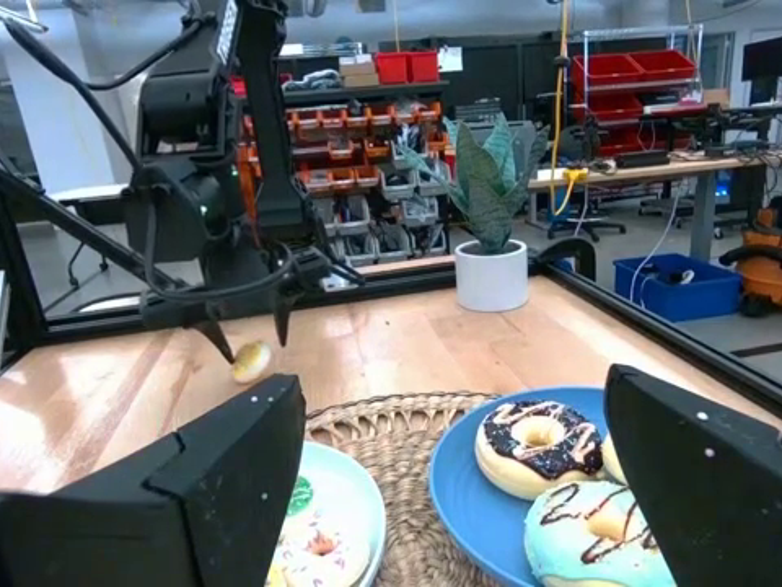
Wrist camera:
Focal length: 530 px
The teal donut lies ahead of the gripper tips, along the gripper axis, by 9.2 cm.
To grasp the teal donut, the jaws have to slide right.
